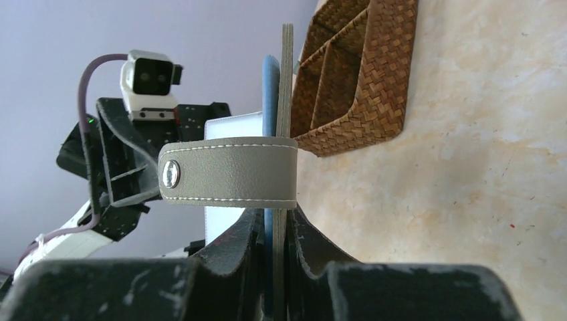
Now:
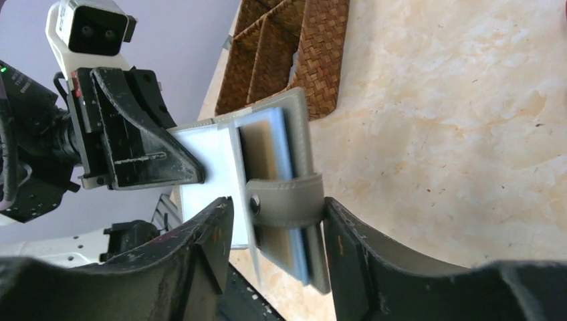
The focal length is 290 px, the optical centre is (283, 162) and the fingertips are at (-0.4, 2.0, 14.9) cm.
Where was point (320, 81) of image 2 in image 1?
[384, 103]
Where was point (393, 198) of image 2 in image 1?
[468, 232]
